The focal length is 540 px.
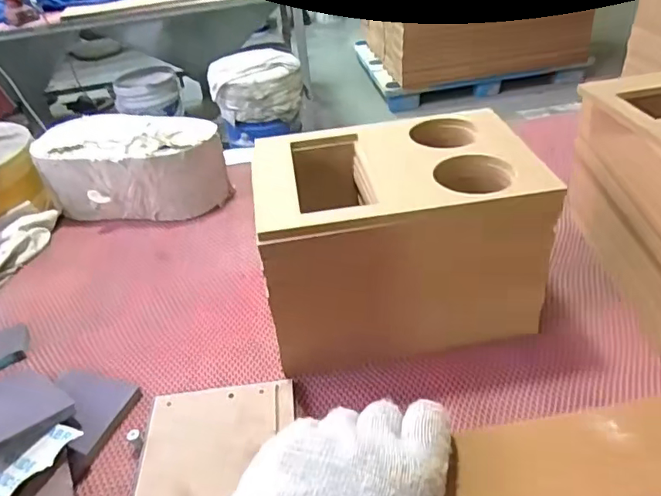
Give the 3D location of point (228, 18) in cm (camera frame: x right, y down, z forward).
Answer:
(-45.8, -103.5, 243.1)

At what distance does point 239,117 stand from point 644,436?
64.84 inches

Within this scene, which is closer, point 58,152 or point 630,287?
point 630,287

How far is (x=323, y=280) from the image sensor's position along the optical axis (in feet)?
1.691

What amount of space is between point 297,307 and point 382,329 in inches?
3.85

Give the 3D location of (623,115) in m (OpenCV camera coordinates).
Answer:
(0.298, -0.135, 0.548)

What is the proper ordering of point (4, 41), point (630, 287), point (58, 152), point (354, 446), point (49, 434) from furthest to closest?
1. point (4, 41)
2. point (58, 152)
3. point (630, 287)
4. point (49, 434)
5. point (354, 446)

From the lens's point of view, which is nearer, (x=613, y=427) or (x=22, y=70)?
(x=613, y=427)

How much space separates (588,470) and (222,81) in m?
1.631

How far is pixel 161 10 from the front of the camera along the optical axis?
2.199 m

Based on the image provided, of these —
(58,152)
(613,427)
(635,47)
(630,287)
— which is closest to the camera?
(613,427)

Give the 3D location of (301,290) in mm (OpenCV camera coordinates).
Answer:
(-27, 40, 511)

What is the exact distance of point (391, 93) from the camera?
8.223 feet

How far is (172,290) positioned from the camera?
70.9 cm

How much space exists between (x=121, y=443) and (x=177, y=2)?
2.089 meters

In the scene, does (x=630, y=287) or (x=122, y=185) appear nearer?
(x=630, y=287)

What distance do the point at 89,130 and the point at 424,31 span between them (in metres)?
1.806

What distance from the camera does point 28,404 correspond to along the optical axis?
0.544 m

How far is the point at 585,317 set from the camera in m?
0.600

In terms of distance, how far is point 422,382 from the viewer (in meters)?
0.578

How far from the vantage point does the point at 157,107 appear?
2.323 m

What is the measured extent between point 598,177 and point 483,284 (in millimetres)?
206

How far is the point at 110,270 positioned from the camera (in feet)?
2.477
